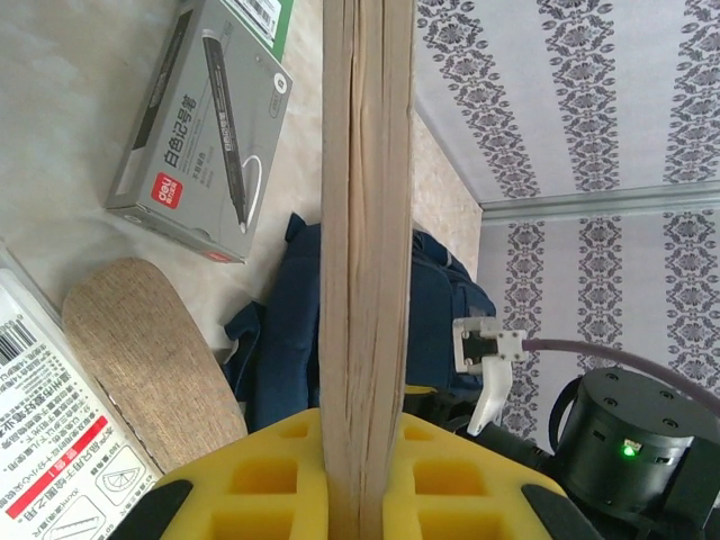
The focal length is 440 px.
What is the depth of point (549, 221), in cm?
88.1
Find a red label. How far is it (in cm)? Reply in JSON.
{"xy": [56, 467], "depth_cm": 21.4}
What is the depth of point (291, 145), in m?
0.383
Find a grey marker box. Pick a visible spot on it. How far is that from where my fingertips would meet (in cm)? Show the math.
Where the fingertips would meet: pixel (356, 435), depth ≈ 9.4 cm
Grey marker box: pixel (203, 131), depth ≈ 25.9 cm
Ahead = object depth - fingertip depth = 25.9 - 9.4 = 16.5 cm
Right of the fingertips ≈ -8.9 cm
Down from the fingertips ≈ -11.8 cm
Total distance = sqrt(ahead^2 + right^2 + down^2) = sqrt(16.5^2 + (-8.9)^2 + (-11.8)^2) = 22.2 cm
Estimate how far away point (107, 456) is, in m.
0.235
